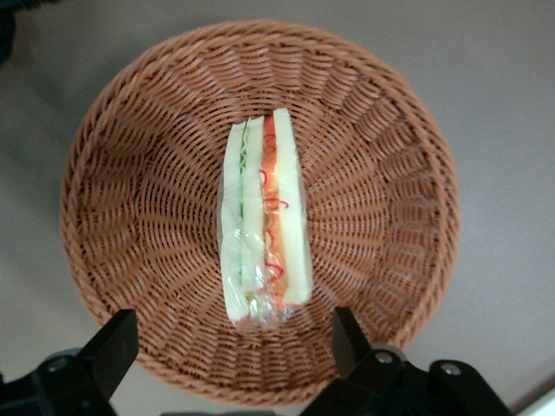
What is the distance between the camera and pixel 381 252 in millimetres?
293

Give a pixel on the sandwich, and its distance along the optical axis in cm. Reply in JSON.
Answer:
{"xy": [264, 221], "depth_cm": 20.1}

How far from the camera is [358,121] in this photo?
0.26 m

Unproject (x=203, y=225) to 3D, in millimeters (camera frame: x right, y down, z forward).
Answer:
(-66, 11, 291)

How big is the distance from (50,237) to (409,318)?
1.050 feet

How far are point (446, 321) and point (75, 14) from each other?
421mm

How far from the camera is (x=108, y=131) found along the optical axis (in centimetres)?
24.0

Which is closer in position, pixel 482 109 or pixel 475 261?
pixel 482 109

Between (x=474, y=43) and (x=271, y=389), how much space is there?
330mm

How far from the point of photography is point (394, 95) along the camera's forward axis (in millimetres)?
228

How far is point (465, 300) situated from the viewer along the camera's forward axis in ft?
1.04

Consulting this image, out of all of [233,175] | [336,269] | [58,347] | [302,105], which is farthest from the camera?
[58,347]

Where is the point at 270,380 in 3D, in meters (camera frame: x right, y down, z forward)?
(-0.008, 0.143, 0.285)

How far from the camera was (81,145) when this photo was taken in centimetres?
23.8

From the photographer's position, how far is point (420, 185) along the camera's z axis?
0.25 metres

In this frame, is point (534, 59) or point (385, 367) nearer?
point (385, 367)

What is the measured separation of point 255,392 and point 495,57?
33.9 centimetres

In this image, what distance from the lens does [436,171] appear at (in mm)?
236

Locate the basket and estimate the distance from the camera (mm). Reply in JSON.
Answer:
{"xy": [105, 155], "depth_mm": 252}
